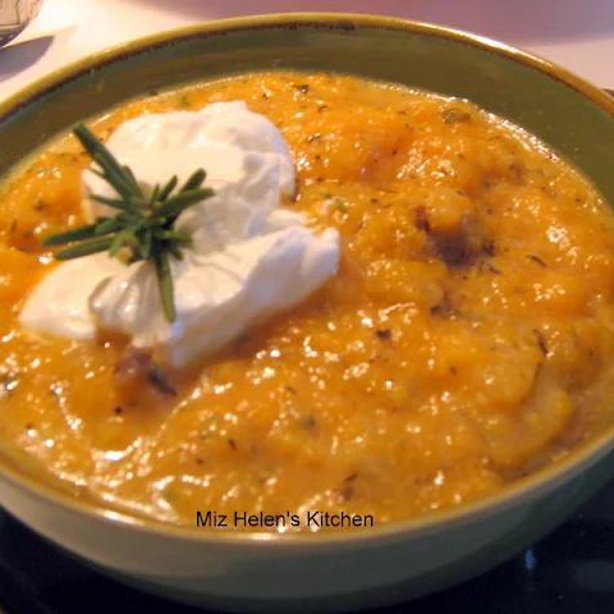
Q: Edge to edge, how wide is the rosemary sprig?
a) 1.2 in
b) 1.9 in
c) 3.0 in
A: a) 1.2 in
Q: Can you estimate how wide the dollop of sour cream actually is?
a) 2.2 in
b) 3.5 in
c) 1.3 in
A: a) 2.2 in
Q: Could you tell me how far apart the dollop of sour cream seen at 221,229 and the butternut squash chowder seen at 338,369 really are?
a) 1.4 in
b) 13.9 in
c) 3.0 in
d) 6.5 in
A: a) 1.4 in
